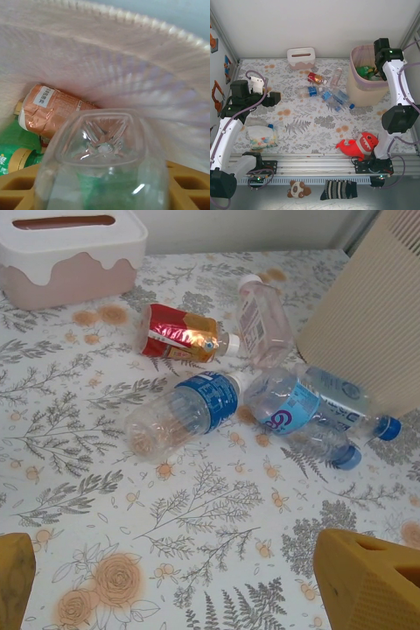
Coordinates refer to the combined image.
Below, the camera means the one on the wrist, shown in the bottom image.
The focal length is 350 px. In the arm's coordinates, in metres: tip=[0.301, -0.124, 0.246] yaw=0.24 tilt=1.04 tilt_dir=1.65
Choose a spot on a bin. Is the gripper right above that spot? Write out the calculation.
Bin: at (389, 305)
Going straight down, the gripper lands at: (99, 612)
Error right in the picture ≈ 0.294 m
Error up in the picture ≈ 0.311 m
Picture right, in the arm's axes = (cos(yaw), sin(yaw)) = (cos(0.24), sin(0.24)) = (0.971, 0.238)
Picture up, in the arm's axes = (-sin(yaw), cos(yaw)) = (-0.238, 0.971)
Move = error right * picture right + error up * picture up = 0.294 * (0.971, 0.238) + 0.311 * (-0.238, 0.971) = (0.211, 0.372) m
Target = tip + move = (0.301, -0.124) + (0.211, 0.372) = (0.512, 0.248) m
Length of the move = sqrt(0.211^2 + 0.372^2) = 0.428 m
Lined up (within 0.02 m)? 0.428 >= 0.02, so no
